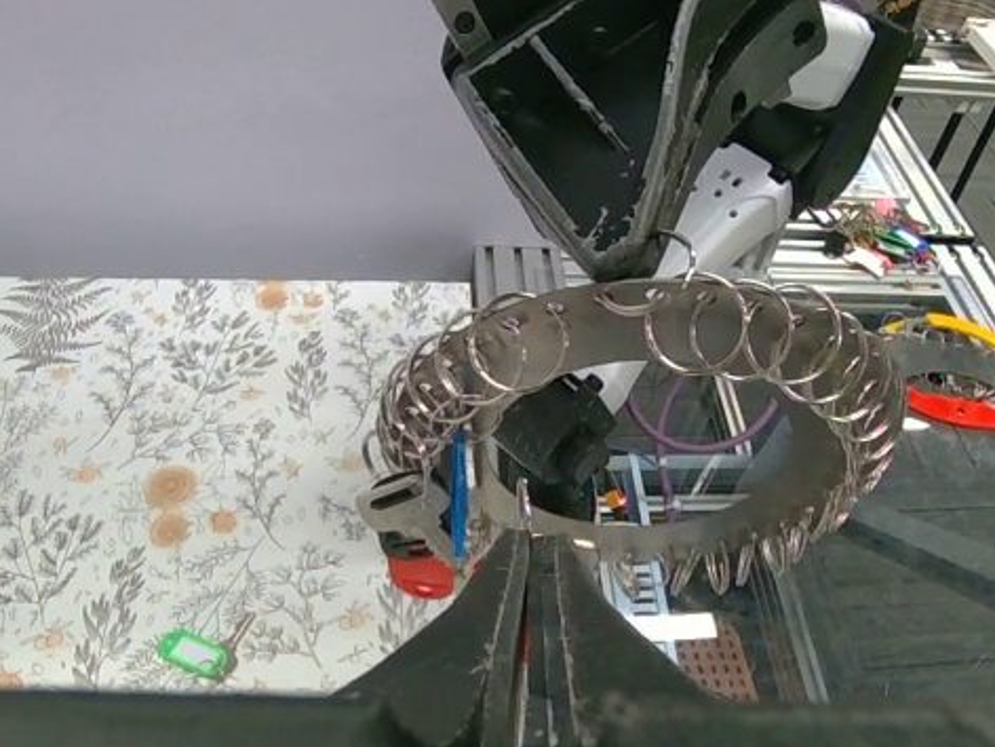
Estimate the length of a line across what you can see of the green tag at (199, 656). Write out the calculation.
Real span ≈ 5.0 cm
Endpoints: (162, 639), (226, 668)
Span in pixels = √((226 - 162)² + (668 - 639)²) = 70 px
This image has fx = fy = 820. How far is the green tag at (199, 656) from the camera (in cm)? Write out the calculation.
Distance = focal length · real span / span in pixels = 820 · 5.0 / 70 = 58.6 cm
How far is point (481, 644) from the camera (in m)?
0.090
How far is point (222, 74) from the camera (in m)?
0.686
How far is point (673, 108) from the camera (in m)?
0.193
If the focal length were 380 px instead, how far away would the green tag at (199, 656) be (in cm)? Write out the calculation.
Distance = focal length · real span / span in pixels = 380 · 5.0 / 70 = 27.1 cm
